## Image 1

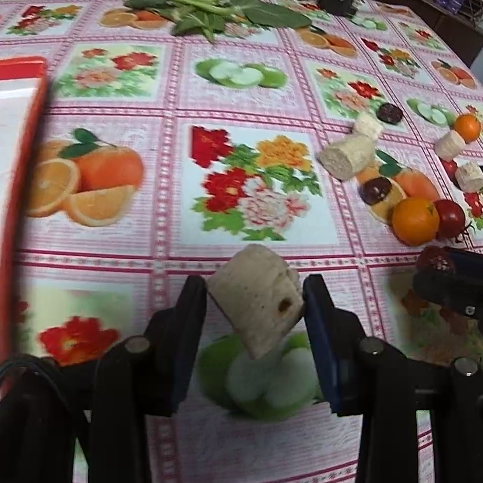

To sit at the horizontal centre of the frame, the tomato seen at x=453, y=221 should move left.
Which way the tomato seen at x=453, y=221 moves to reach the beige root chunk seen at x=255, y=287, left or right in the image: left.
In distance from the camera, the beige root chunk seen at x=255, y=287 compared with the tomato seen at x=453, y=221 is closer.
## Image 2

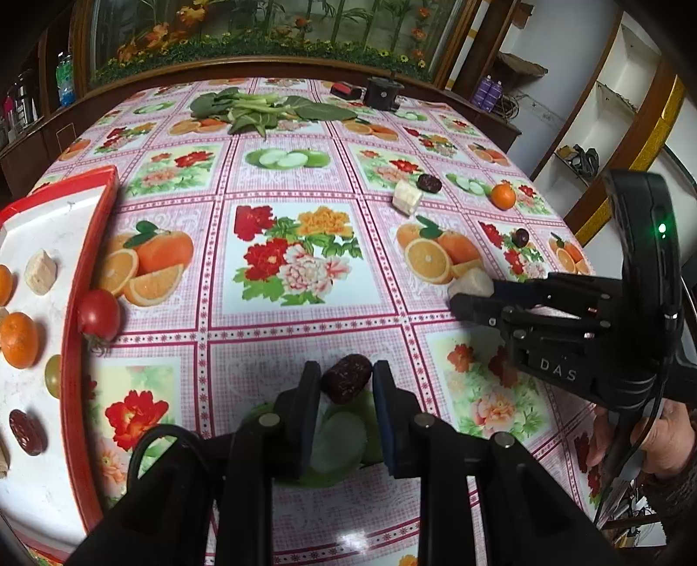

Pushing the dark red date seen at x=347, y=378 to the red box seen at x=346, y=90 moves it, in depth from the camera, farther
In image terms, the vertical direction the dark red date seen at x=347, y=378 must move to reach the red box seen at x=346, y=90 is up.
